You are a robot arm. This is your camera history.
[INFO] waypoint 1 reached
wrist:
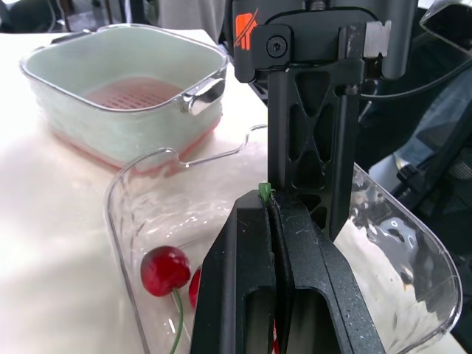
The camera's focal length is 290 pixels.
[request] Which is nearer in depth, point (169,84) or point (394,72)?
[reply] Point (394,72).
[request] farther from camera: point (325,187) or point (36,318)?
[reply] Point (36,318).
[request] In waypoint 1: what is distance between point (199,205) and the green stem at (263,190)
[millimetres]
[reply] Around 156 mm.
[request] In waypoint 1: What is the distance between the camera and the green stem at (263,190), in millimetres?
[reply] Around 91 mm.
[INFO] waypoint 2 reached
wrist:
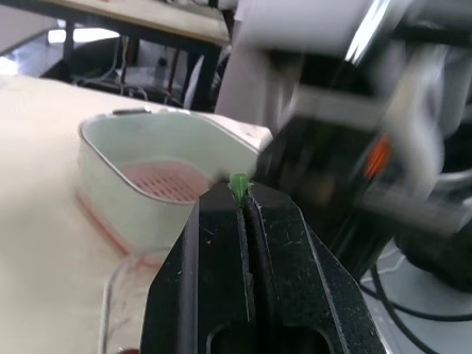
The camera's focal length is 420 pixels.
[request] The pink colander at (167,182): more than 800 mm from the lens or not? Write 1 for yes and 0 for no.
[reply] 0
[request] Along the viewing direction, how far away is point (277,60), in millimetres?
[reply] Around 132 mm.
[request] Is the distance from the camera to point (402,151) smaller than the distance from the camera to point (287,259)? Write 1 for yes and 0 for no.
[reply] 0
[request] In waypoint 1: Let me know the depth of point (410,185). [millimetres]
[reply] Around 578 mm.
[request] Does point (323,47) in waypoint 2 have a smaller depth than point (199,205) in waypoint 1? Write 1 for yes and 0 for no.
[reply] 1
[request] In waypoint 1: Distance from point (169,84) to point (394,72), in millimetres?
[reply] Around 301 mm.
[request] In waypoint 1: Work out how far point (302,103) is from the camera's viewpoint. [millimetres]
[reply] Around 96 mm.
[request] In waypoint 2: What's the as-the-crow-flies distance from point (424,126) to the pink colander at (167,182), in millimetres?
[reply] Around 304 mm.
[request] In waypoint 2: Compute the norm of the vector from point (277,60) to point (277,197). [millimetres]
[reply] Around 66 mm.
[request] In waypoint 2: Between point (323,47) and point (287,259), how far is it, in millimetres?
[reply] Around 75 mm.
